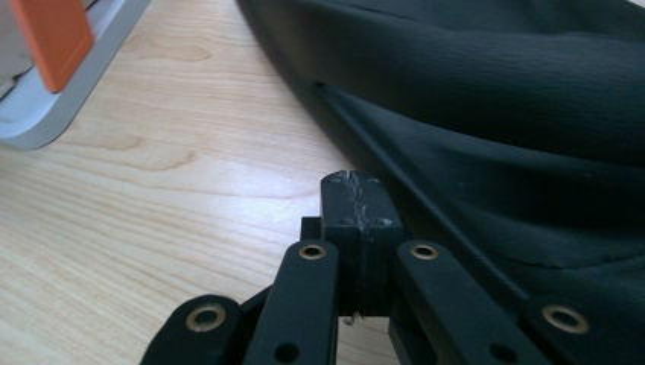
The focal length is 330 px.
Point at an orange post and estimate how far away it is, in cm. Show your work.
Position in the image: (52, 20)
Endpoints: (30, 47), (87, 23)
Size in pixels = √((87 - 30)² + (47 - 23)²) = 62 px
Physical size ≈ 3.1 cm
Distance from the camera = focal length · physical size / size in pixels = 330 · 3.1 / 62 = 16.5 cm
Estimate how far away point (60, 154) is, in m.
0.17
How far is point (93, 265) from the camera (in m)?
0.14
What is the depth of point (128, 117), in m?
0.17
